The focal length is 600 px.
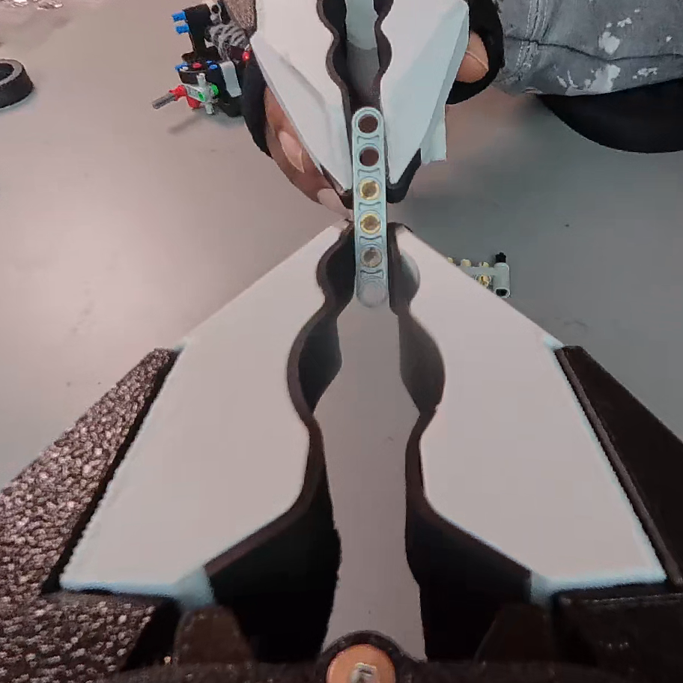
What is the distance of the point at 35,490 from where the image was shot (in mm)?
78

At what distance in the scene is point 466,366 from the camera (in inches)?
3.65

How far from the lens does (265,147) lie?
0.221 meters

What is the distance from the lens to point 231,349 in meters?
0.098

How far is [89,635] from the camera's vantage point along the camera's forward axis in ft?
0.208

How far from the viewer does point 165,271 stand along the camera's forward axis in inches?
11.52

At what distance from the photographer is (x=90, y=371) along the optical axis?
25.9 cm

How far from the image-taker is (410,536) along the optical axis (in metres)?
0.082
